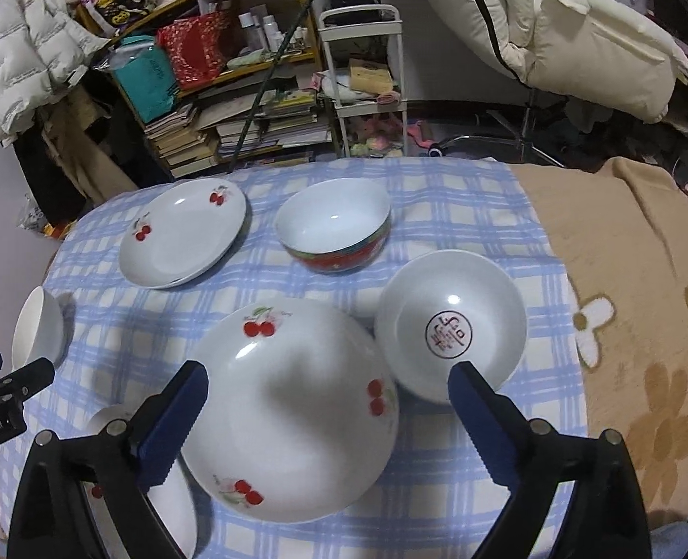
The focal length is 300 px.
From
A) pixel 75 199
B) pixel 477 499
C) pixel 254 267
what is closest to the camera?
pixel 477 499

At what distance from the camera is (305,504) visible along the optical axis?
7.17 inches

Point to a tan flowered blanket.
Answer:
(622,297)

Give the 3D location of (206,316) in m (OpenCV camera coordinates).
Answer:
(-0.139, 0.038, 0.280)

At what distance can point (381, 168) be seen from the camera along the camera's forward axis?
14.84 inches

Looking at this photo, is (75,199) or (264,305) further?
(75,199)

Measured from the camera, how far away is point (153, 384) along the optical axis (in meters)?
0.253

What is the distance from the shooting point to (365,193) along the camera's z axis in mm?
298

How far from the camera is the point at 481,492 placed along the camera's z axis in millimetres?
170

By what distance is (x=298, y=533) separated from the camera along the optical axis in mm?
174

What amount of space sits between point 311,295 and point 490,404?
223mm

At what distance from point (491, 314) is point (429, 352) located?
6.0 cm

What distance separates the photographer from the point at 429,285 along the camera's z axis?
0.778 feet

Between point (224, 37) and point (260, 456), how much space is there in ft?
3.508

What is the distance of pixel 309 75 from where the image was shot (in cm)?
81.5

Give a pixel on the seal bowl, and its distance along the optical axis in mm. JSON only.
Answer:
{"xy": [451, 325], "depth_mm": 240}

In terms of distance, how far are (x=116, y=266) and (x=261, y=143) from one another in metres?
0.794

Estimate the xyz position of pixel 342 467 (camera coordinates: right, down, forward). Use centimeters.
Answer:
(0.1, 14.7, 20.2)

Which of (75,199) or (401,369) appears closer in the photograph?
(401,369)
